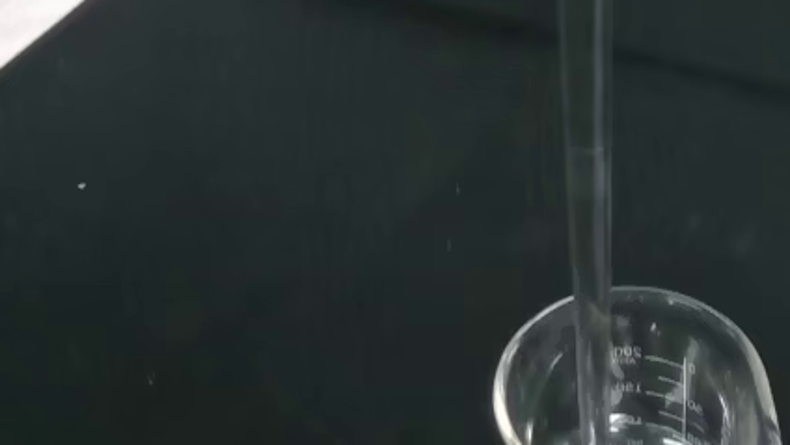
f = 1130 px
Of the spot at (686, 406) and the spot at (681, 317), the spot at (681, 317) is higher.
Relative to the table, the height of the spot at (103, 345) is 0mm.
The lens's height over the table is 333mm.
